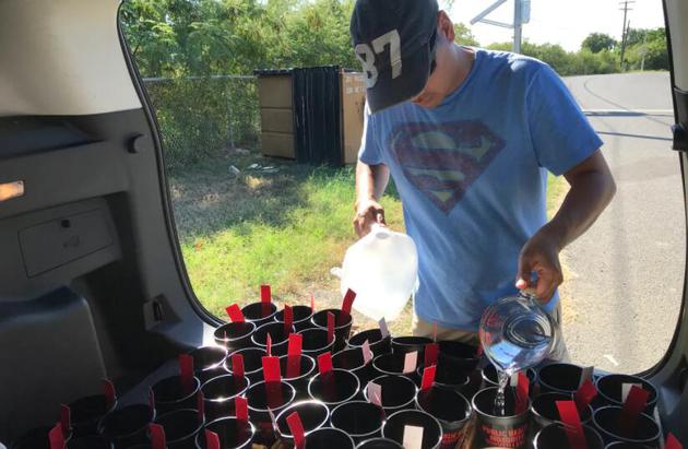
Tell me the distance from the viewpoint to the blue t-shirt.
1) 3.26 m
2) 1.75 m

2

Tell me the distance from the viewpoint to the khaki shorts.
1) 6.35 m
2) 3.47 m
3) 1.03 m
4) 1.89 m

4

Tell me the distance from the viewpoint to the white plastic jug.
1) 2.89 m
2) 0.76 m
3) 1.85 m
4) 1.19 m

3

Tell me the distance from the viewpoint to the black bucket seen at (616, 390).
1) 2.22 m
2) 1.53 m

2

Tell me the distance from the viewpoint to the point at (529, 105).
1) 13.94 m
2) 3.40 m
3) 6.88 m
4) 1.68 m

4

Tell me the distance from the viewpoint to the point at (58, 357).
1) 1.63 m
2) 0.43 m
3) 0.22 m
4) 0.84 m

1

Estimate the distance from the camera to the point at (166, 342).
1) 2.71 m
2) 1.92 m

2

